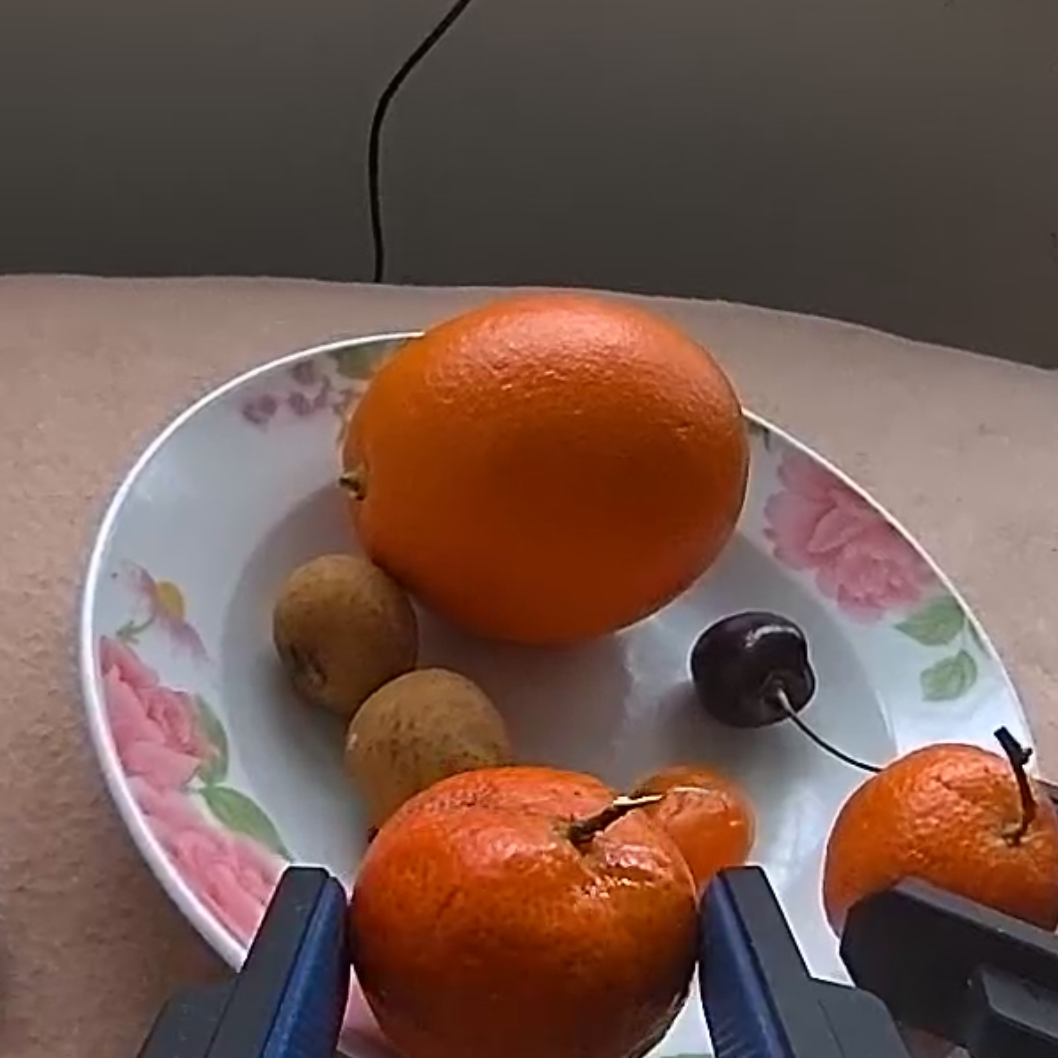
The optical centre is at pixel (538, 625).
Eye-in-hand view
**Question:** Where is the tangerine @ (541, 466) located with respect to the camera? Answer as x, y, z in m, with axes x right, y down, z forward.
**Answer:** [0.003, -0.025, 0.179]

